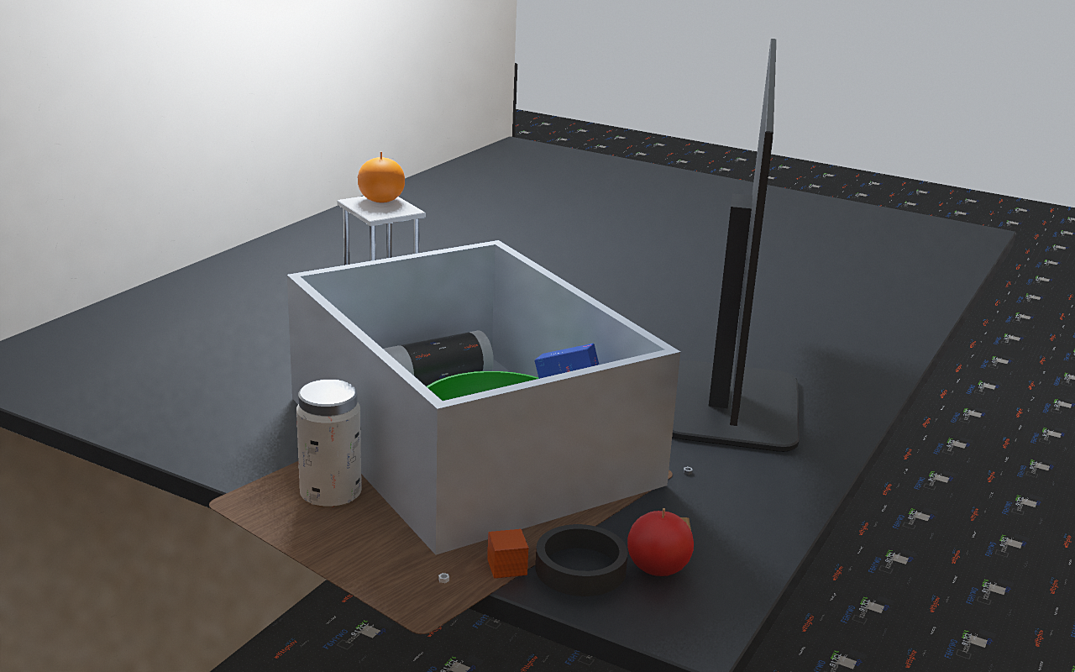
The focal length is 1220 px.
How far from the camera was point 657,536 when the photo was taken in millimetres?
1220

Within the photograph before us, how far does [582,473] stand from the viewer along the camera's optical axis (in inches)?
52.54

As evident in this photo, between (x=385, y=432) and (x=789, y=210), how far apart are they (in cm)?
130.6

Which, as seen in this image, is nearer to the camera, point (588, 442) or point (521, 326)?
point (588, 442)

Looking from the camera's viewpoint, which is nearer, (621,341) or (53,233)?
(621,341)

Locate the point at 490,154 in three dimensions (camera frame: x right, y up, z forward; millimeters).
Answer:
(-104, 397, 2673)

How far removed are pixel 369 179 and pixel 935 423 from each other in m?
2.17

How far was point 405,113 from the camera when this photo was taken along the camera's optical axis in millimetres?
2428

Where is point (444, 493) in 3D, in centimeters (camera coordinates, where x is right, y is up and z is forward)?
(-9.4, -16.0, 124.2)

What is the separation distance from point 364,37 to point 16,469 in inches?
38.83

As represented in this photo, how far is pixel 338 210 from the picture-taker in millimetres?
2276

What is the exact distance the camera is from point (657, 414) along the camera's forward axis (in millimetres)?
1362

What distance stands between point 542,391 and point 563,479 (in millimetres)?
118

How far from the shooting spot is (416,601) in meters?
1.19

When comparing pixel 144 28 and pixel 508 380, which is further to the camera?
pixel 144 28

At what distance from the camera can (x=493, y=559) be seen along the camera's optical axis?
1.23m

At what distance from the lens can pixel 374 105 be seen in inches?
91.75

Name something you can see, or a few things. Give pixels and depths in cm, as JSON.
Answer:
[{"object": "jar", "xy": [329, 443], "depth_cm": 130.0}, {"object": "monitor", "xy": [761, 386], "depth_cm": 164.4}]
